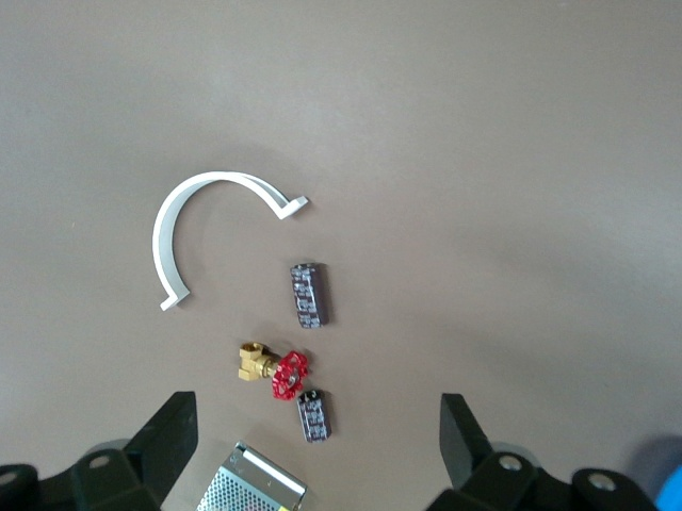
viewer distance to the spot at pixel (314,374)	448 millimeters.
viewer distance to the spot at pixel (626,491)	92 millimeters.
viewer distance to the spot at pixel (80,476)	99 millimeters.
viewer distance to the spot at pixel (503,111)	359 millimeters.
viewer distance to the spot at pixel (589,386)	388 millimeters.
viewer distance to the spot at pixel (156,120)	431 millimeters.
